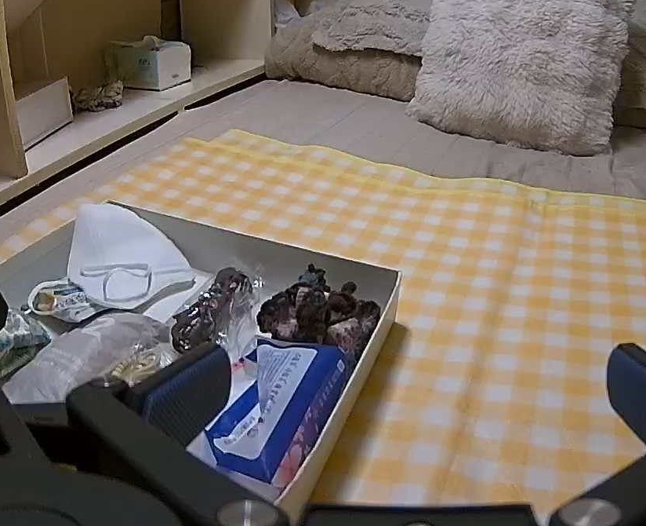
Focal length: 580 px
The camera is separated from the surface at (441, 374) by four hundred thirty-nine millimetres.
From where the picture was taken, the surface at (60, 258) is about five hundred twenty-two millimetres away.
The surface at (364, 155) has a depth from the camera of eight hundred forty-eight millimetres.
